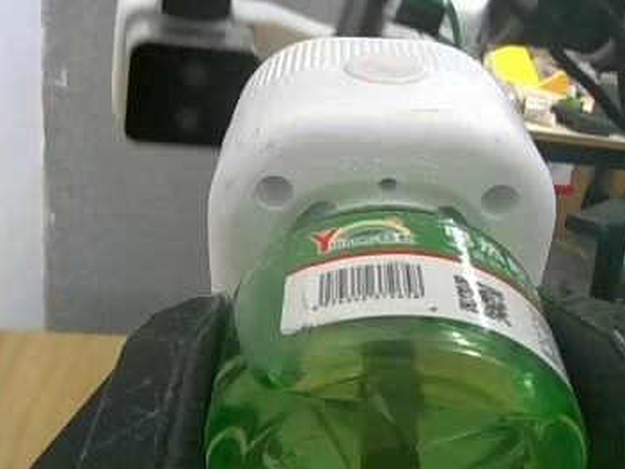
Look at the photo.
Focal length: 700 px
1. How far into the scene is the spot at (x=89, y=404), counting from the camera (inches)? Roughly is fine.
3 inches
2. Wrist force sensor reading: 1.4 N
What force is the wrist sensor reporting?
1.4 N
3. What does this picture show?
It shows a close-up of a white plastic device with a translucent green bottle attached, between the dark fingers of a gripper.
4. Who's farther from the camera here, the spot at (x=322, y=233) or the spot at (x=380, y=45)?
the spot at (x=380, y=45)
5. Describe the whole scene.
Two dark gripper fingers are on either side of a green, see-through bottle with a barcode label, which is joined to a rounded white plastic device. Behind it are a gray wall, a wooden surface and a blurry, cluttered area with yellow items and dark cables.
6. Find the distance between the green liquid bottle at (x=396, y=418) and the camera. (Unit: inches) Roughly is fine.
3 inches
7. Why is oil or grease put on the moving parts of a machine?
It reduces friction and wear between the parts.
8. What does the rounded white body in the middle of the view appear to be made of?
Hard plastic
